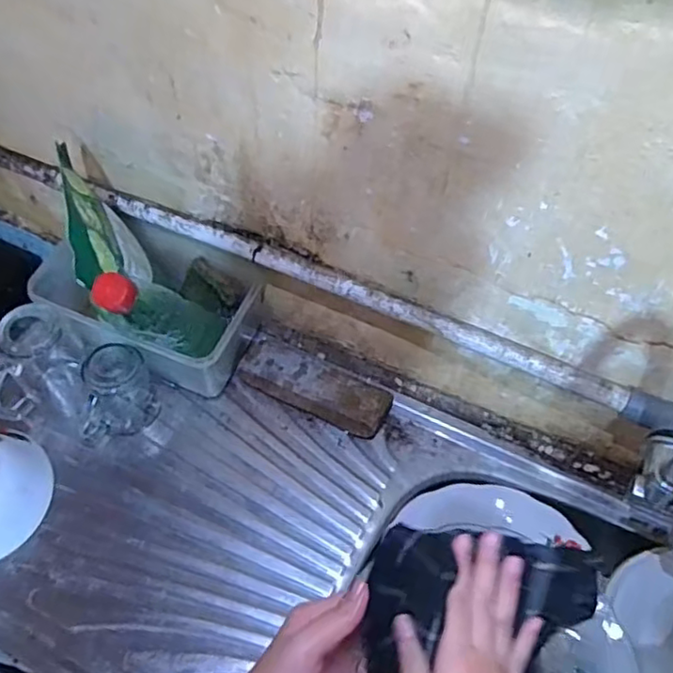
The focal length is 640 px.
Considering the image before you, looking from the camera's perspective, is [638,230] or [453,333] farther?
[453,333]

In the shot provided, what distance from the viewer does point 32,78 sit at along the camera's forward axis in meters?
0.691

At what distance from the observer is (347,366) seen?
76.9 cm

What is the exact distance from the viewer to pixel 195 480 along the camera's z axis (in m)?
0.670

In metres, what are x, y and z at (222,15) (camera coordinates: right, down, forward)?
(-0.090, -0.246, 0.513)

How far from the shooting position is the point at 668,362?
0.569m

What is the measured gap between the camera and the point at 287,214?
25.45 inches

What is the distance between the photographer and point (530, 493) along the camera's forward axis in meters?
0.690

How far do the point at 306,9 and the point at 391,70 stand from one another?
76 mm

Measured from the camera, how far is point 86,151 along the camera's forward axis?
0.725 m

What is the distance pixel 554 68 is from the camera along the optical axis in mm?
431

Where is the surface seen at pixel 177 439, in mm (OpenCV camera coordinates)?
(-179, 117, 700)

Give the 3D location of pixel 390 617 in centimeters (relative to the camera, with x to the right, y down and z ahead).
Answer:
(3.5, 18.4, 40.5)

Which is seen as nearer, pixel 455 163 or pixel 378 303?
pixel 455 163

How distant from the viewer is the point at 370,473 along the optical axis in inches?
27.24

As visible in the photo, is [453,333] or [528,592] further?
[453,333]

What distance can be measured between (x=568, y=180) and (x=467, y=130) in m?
0.083

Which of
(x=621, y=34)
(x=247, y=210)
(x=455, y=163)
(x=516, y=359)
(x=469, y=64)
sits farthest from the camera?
(x=247, y=210)

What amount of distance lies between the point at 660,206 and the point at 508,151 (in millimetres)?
112

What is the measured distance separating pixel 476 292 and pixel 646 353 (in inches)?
6.13

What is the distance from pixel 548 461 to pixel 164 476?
1.375 feet

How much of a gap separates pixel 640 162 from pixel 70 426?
2.032 ft

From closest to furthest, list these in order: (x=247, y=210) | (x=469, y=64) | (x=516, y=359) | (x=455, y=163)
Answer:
(x=469, y=64), (x=455, y=163), (x=516, y=359), (x=247, y=210)
